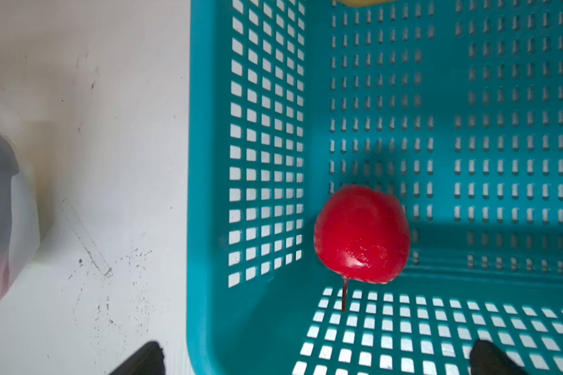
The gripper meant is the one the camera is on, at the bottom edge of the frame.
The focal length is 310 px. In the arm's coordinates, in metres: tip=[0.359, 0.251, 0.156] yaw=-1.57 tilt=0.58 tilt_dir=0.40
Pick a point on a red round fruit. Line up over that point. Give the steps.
Red round fruit: pixel (362, 229)
Spot straight below the gripper: (352, 282)
Error right in the image ≈ 0.008 m
Error up in the image ≈ 0.032 m
Image right, in the arm's axes = (cos(yaw), sin(yaw)) = (cos(-1.57), sin(-1.57)) = (0.001, -1.000)
Image up, in the arm's axes = (-sin(yaw), cos(yaw)) = (1.000, 0.001)
Move = error right × image right + error up × image up = 0.008 × (0.001, -1.000) + 0.032 × (1.000, 0.001) = (0.032, -0.008) m
Goal = tip + move = (0.359, 0.251) + (0.032, -0.008) = (0.391, 0.243) m
Distance to move = √(0.032² + (-0.008)²) = 0.033 m
Lined up before the move (within 0.02 m)? 0.033 ≥ 0.02, so no
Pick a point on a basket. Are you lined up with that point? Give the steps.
Basket: pixel (533, 97)
Spot straight below the gripper: (352, 282)
Error right in the image ≈ 0.118 m
Error up in the image ≈ 0.112 m
Image right, in the arm's axes = (cos(yaw), sin(yaw)) = (cos(-1.57), sin(-1.57)) = (0.001, -1.000)
Image up, in the arm's axes = (-sin(yaw), cos(yaw)) = (1.000, 0.001)
Move = error right × image right + error up × image up = 0.118 × (0.001, -1.000) + 0.112 × (1.000, 0.001) = (0.112, -0.118) m
Goal = tip + move = (0.359, 0.251) + (0.112, -0.118) = (0.471, 0.133) m
Distance to move = √(0.112² + (-0.118)²) = 0.163 m
Lined up (within 0.02 m)? 0.163 ≥ 0.02, so no
